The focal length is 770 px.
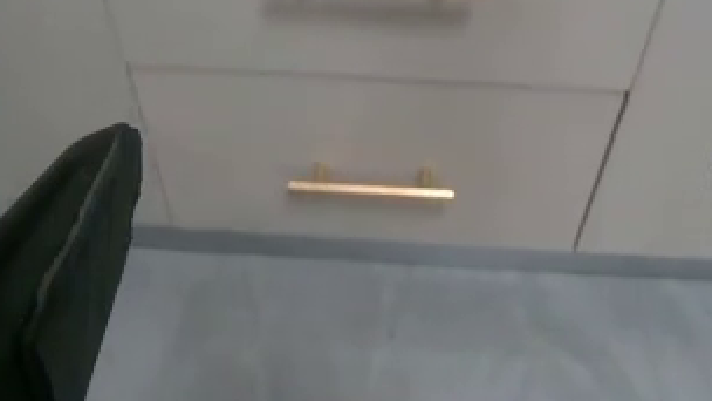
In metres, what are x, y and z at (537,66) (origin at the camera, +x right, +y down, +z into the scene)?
(0.142, -0.104, 0.587)

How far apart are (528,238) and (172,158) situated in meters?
0.36

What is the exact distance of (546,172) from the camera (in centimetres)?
68.5

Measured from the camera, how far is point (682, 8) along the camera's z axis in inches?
21.02

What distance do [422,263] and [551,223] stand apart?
14.2 centimetres

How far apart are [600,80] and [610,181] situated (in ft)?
0.43

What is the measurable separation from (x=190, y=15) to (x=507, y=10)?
0.766 ft

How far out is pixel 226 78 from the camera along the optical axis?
0.62 meters

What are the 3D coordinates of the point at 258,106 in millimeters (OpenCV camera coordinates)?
(-81, -79, 642)

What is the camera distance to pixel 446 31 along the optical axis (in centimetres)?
56.5

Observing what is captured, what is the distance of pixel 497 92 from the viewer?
612mm

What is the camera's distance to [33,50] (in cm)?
61.0

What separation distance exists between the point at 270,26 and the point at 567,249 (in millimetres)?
399

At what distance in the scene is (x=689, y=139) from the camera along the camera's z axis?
642 mm

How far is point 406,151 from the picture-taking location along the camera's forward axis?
673 millimetres

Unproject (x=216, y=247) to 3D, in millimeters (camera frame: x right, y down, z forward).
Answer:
(-145, 48, 812)

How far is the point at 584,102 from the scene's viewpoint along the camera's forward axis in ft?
2.02
